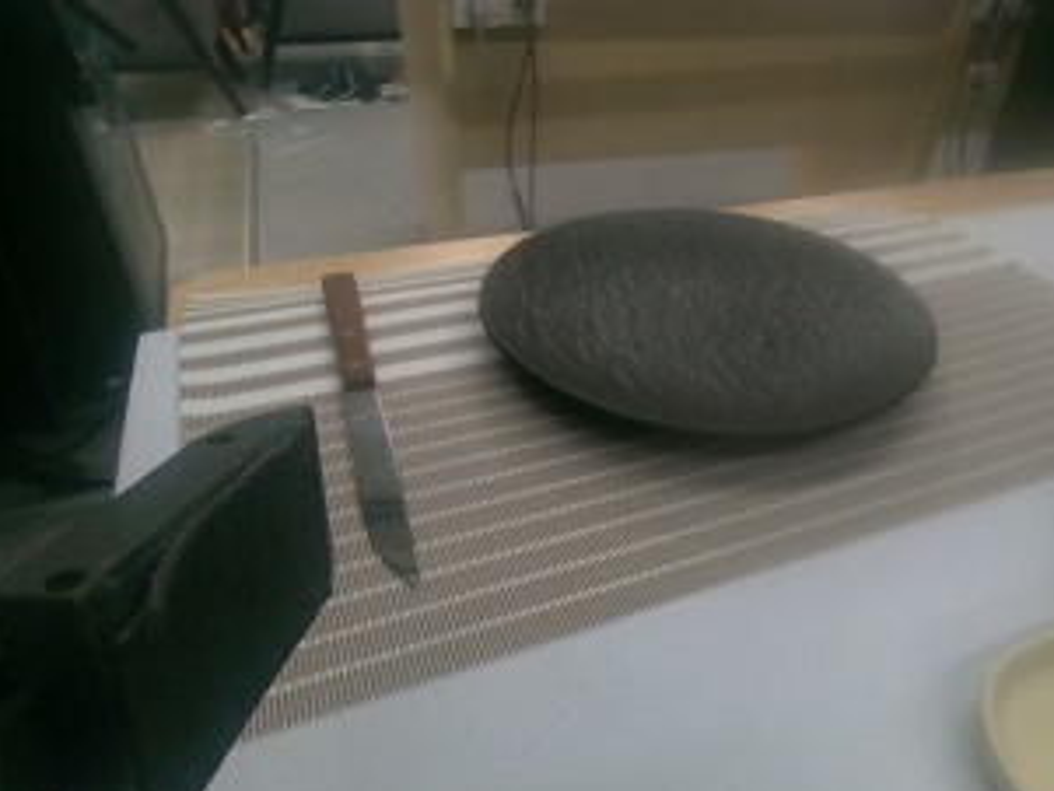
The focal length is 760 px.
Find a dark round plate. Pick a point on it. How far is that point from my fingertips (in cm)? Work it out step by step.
Where the fingertips would meet: at (688, 434), depth ≈ 11.2 cm
Dark round plate: at (705, 320), depth ≈ 36.7 cm
Forward = object depth - fingertip depth = 36.7 - 11.2 = 25.5 cm
Right of the fingertips ≈ 3.1 cm
Down from the fingertips ≈ -5.0 cm
Straight-line distance = √(forward² + right² + down²) = √(25.5² + 3.1² + (-5.0)²) = 26.2 cm
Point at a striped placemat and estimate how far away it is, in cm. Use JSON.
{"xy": [590, 516], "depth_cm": 26.8}
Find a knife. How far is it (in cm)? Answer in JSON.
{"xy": [376, 470], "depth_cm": 28.1}
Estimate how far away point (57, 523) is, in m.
1.10
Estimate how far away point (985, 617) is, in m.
0.24
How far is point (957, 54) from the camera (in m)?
1.73
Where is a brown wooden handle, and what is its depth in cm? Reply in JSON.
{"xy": [337, 285], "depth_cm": 37.2}
